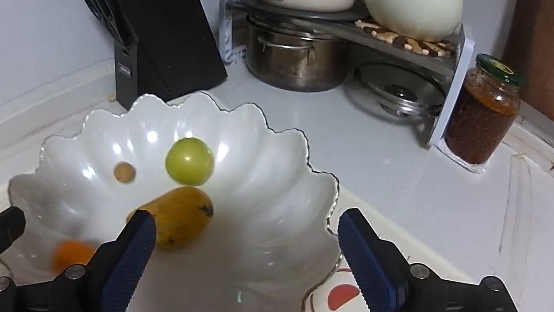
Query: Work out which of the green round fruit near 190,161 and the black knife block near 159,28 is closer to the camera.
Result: The green round fruit.
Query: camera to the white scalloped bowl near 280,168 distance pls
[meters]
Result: About 0.27 m.
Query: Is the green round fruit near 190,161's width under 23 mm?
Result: No.
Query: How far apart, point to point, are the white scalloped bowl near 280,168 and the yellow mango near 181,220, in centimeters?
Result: About 10 cm.
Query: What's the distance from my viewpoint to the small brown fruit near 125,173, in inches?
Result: About 11 in.
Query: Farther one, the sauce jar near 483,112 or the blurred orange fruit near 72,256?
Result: The sauce jar.
